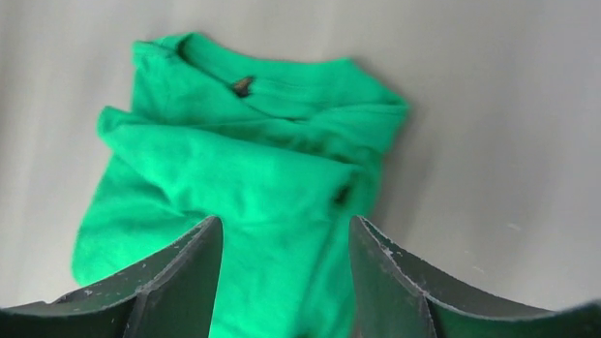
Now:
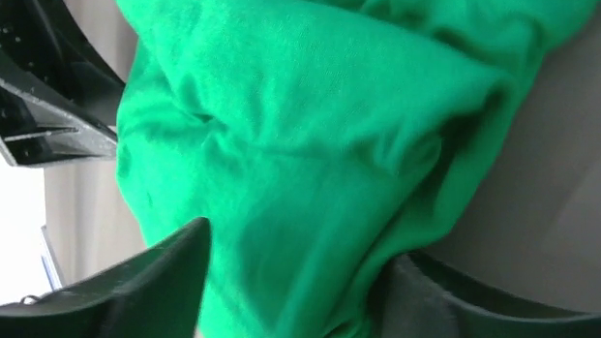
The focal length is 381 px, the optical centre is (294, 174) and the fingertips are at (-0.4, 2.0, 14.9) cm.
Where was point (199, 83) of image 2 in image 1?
[197, 191]
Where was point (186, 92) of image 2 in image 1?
[180, 197]
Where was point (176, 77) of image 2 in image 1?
[175, 189]
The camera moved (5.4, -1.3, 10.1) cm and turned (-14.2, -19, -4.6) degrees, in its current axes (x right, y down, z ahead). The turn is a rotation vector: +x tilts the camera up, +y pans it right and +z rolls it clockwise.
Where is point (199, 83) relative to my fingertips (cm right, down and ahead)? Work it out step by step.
Match in image 1: (197, 191)
Lens distortion: small
Corrected for the turn = (197, 191) rotated by (14.2, 19, 4.6) degrees = (328, 93)
Parallax in x = 328 − 199 = 129 px
Pixels from centre = 328 − 294 = 34 px
Depth = (focal length × move right − pixels from centre × move ahead) ÷ parallax = (381 × 5.4 − 34 × 10.1) ÷ 129 = (2057.4 − 343.4) ÷ 129 = 1714 ÷ 129 = 13.3 cm
Right of the camera = (x − centre x) × depth ÷ focal length = (199 − 294) × 13.3 ÷ 381 = -3.3 cm
Down from the camera = (y − centre y) × depth ÷ focal length = (83 − 174) × 13.3 ÷ 381 = -3.2 cm
From the fingertips = (right, down, depth) − fingertips = (-3.3, -3.2, 13.3) − (-0.4, 2.0, 14.9) = (-2.9, -5.2, -1.6) cm
Between the fingers? no
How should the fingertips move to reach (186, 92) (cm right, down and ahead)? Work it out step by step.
Match in image 1: (180, 197)
Lens distortion: small
Corrected for the turn = (180, 197) rotated by (14.2, 19, 4.6) degrees = (312, 98)
Parallax in x = 312 − 186 = 126 px
Pixels from centre = 312 − 294 = 18 px
Depth = (focal length × move right − pixels from centre × move ahead) ÷ parallax = (381 × 5.4 − 18 × 10.1) ÷ 126 = (2057.4 − 181.8) ÷ 126 = 1875.6 ÷ 126 = 14.9 cm
Right of the camera = (x − centre x) × depth ÷ focal length = (186 − 294) × 14.9 ÷ 381 = -4.2 cm
Down from the camera = (y − centre y) × depth ÷ focal length = (92 − 174) × 14.9 ÷ 381 = -3.2 cm
From the fingertips = (right, down, depth) − fingertips = (-4.2, -3.2, 14.9) − (-0.4, 2.0, 14.9) = (-3.8, -5.2, 0.0) cm
Between the fingers? no
